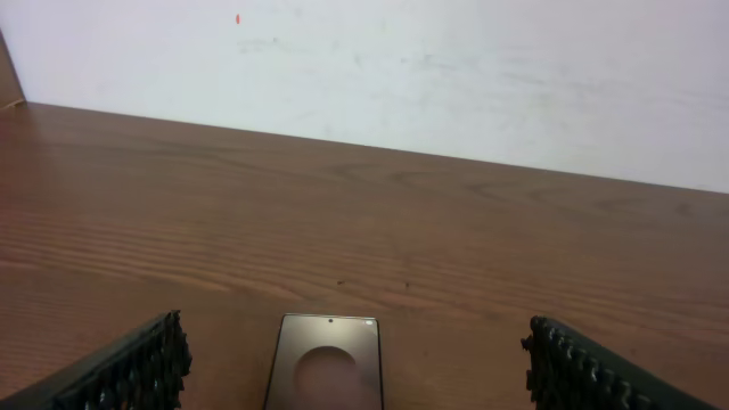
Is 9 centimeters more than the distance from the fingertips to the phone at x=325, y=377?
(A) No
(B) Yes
A

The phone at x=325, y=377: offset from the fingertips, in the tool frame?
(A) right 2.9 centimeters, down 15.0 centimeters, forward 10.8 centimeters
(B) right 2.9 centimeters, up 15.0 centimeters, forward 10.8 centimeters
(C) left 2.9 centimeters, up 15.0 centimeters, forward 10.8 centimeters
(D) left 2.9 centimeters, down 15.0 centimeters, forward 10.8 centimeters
D

